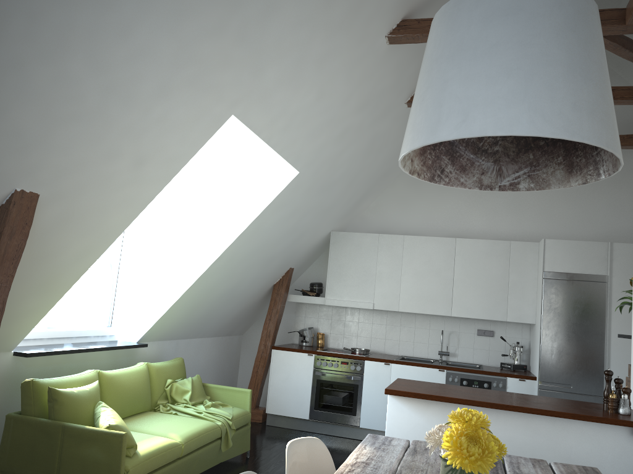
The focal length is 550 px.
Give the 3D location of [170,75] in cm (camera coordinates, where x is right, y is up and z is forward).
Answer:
(-75, 83, 282)

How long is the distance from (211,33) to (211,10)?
133 millimetres

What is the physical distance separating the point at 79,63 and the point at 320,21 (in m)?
1.58

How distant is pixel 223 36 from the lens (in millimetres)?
2879

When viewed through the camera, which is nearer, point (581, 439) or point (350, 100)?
point (581, 439)

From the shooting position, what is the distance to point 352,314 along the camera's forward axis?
7013 millimetres

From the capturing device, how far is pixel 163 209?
513 centimetres

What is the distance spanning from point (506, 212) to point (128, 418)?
4.82 metres

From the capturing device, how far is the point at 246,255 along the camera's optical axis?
17.7 ft

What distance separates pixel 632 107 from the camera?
6.49 m

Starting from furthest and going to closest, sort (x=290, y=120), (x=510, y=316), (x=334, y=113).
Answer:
(x=510, y=316)
(x=334, y=113)
(x=290, y=120)

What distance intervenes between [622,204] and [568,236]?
2.28 feet

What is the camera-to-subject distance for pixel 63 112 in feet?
8.20

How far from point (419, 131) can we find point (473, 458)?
3.30 ft

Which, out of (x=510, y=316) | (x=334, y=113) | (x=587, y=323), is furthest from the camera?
(x=510, y=316)

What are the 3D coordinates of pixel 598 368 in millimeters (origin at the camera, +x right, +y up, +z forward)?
(2827, -1316, 5492)

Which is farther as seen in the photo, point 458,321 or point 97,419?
point 458,321

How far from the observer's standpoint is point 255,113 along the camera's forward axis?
3634 millimetres

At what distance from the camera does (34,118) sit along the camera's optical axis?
2.41 metres

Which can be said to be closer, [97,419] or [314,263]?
[97,419]

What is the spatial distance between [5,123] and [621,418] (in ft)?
12.3

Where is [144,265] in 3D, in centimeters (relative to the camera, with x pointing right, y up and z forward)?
(-160, -26, 510)

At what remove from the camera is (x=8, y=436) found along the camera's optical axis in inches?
132
